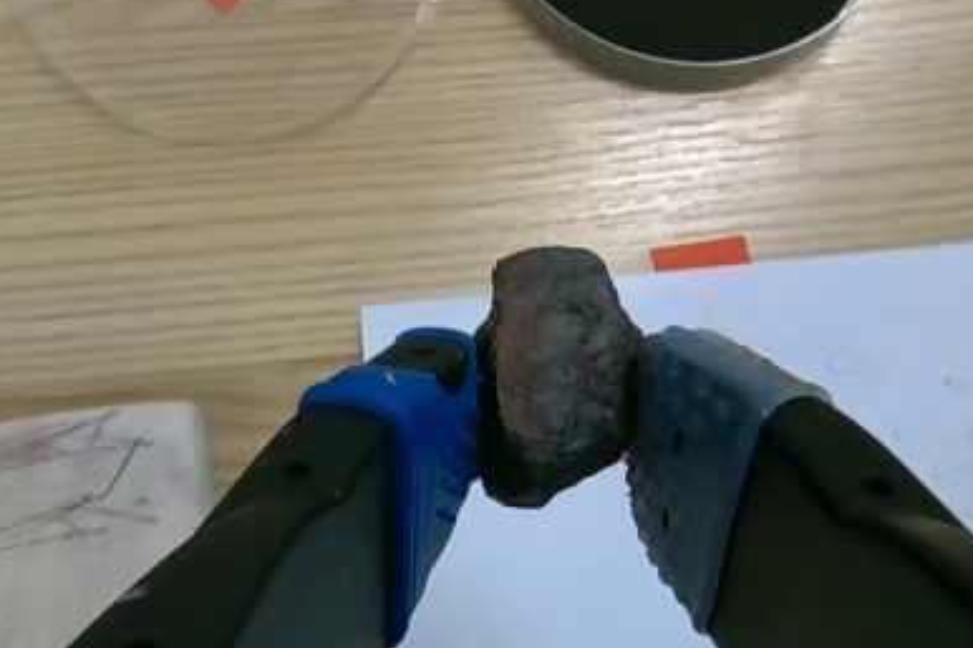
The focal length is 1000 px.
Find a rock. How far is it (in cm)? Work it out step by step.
Position in the image: (555, 339)
Endpoints: (559, 248), (559, 490)
Apparent span = 490 − 248 = 242 px
Physical span ≈ 3.2 cm
Depth = focal length × physical span ÷ apparent span = 1000 × 3.2 ÷ 242 = 13.2 cm
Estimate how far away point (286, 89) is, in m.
0.208
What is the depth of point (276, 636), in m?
0.087
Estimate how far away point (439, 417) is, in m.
0.127
